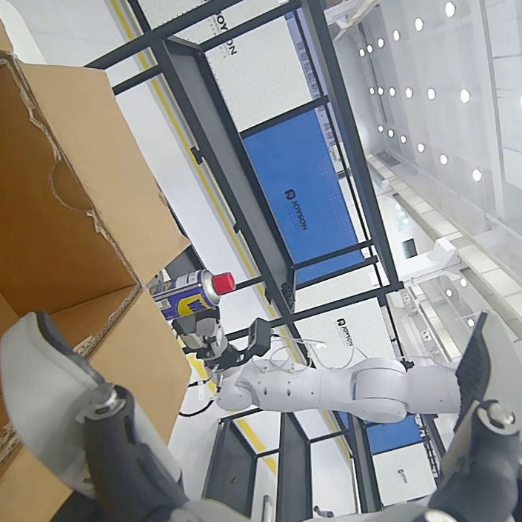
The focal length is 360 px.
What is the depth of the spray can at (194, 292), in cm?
60.3
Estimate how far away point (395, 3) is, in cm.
574.2
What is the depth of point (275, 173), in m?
2.96
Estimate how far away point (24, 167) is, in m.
0.32
